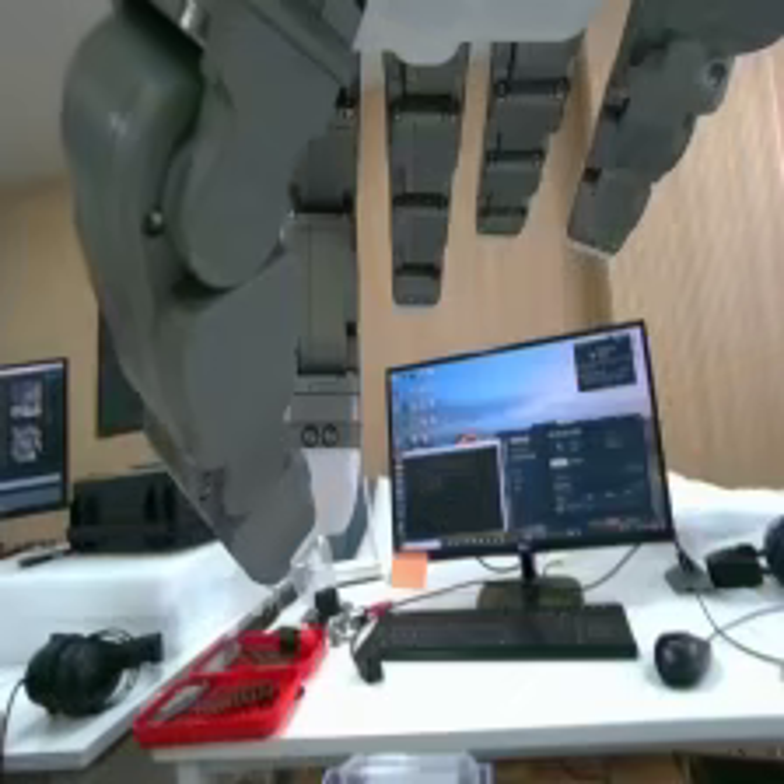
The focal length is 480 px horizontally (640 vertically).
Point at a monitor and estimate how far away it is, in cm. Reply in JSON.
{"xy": [33, 397], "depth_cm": 163.2}
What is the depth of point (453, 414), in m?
1.02
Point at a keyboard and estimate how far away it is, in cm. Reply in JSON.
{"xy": [593, 631], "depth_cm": 74.3}
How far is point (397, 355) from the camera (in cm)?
274.3
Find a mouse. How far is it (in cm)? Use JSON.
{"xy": [680, 656], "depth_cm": 60.9}
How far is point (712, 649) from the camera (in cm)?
67.7
